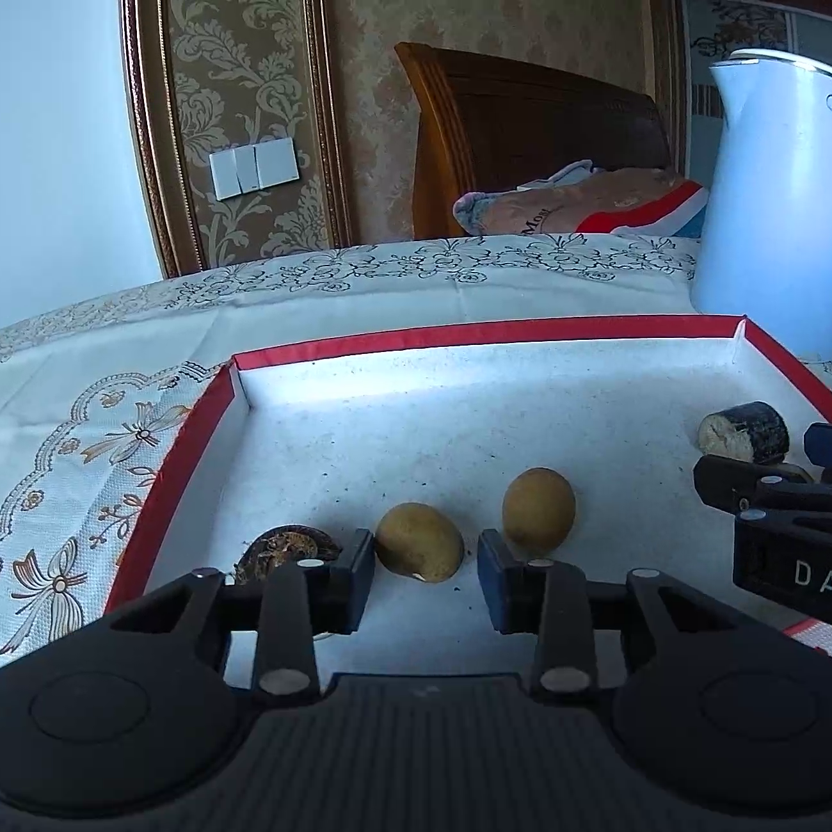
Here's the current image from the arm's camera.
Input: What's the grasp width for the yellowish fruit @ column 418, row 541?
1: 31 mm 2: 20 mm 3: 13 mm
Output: 1
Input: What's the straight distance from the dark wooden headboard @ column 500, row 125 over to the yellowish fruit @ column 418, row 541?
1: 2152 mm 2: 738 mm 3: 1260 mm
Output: 3
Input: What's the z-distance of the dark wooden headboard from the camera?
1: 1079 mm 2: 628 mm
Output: 1
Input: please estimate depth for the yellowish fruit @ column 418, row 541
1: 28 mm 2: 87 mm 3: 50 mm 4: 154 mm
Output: 4
